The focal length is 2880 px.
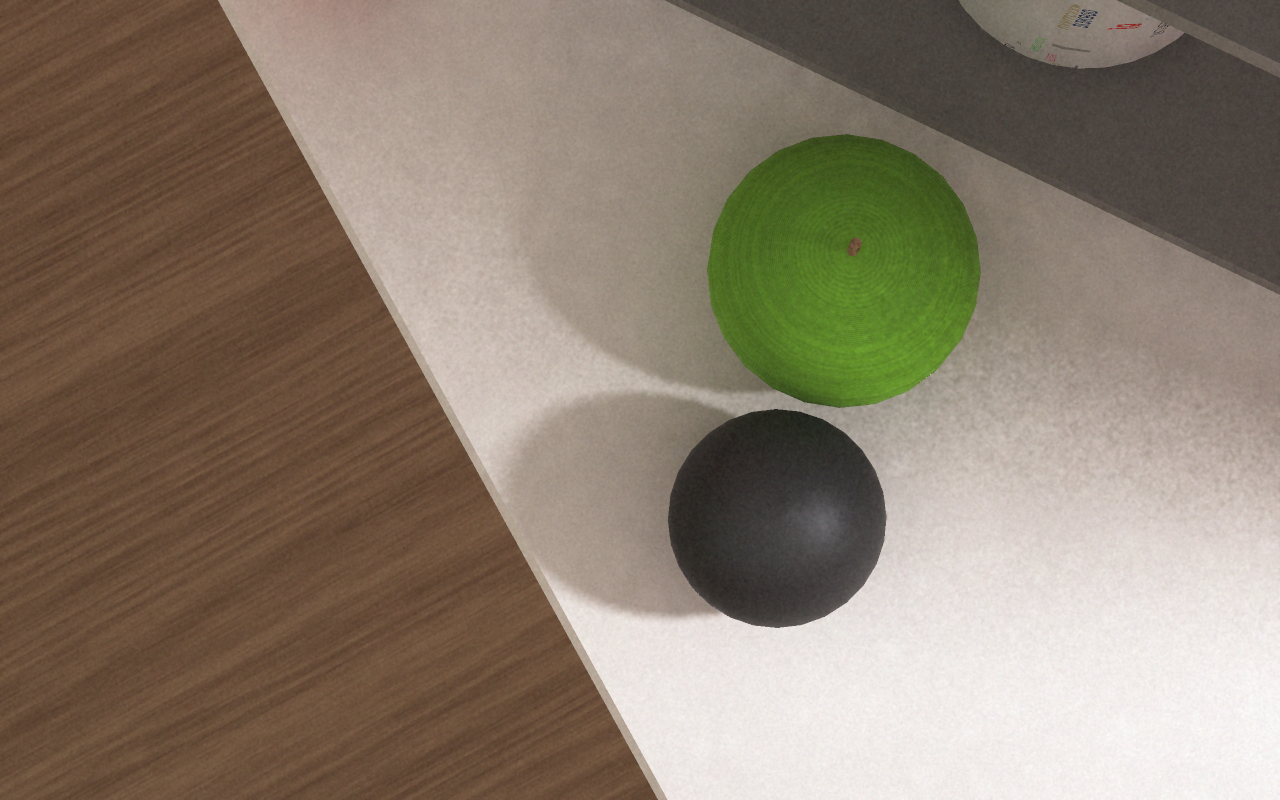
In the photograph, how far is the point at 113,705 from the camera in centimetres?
143.5

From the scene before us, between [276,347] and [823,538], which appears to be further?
[276,347]

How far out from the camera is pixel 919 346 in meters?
0.64

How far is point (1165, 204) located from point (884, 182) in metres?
0.08

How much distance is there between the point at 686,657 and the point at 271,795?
785 mm

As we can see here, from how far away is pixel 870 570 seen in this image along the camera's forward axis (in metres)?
0.65

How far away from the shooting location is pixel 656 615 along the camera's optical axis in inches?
26.88

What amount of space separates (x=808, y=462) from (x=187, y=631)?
0.85 m

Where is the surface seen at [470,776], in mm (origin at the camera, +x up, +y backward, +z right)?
(-187, -1431, -84)

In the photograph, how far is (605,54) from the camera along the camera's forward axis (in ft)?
2.29

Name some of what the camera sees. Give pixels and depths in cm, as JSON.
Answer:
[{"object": "ball", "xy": [777, 518], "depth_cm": 63.5}]

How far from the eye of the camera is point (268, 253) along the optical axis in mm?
1460

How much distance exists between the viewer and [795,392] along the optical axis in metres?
0.66

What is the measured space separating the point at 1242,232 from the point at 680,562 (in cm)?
15.8

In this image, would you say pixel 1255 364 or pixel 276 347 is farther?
pixel 276 347

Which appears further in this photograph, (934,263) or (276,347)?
(276,347)

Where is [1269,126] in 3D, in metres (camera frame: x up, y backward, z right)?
(0.065, -0.688, 0.150)

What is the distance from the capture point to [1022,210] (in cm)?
69.4
